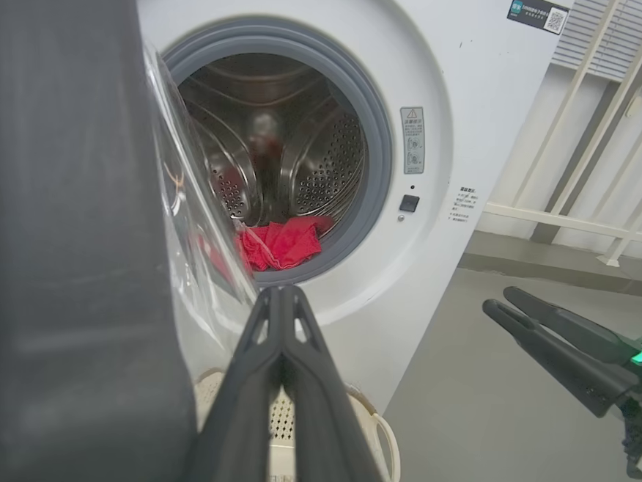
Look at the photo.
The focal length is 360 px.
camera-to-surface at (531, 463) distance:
0.70 m
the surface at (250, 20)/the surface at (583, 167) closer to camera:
the surface at (250, 20)
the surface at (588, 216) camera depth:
1.41 m
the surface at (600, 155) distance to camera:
1.29 m
